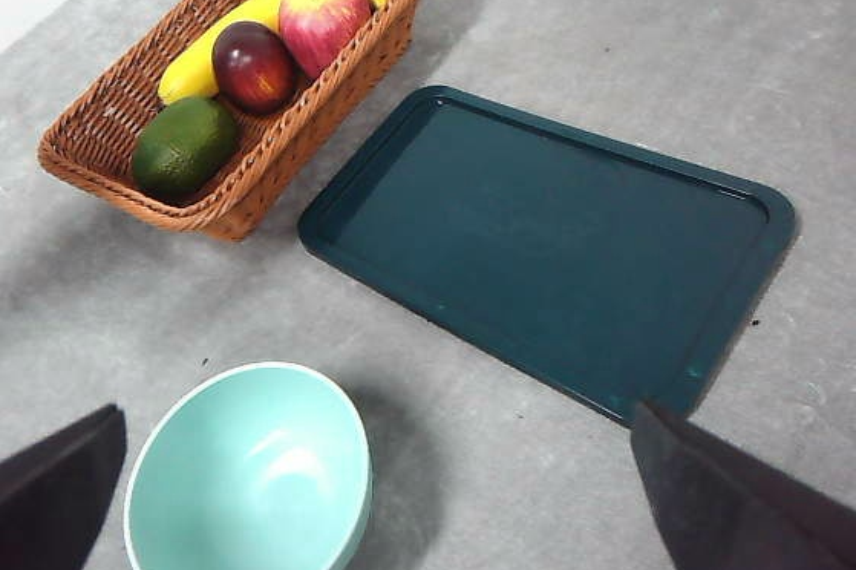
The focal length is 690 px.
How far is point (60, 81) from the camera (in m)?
0.678
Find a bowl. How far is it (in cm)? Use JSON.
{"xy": [251, 491], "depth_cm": 37.0}
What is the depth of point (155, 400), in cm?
42.8
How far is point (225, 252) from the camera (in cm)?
48.5
